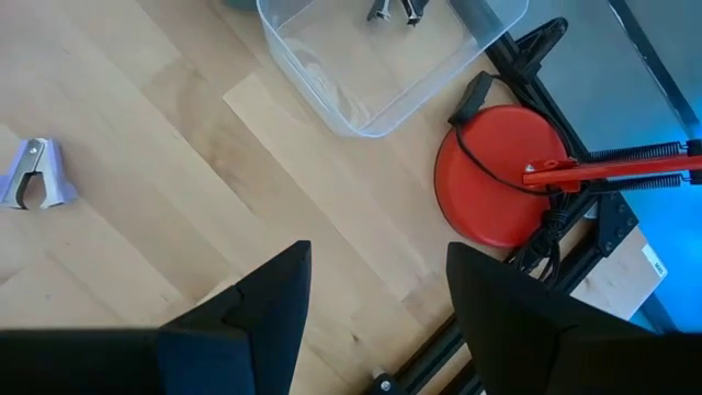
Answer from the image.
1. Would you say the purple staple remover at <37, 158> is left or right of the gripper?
Left, no doubt.
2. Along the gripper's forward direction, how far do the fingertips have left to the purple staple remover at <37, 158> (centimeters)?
About 16.6 cm.
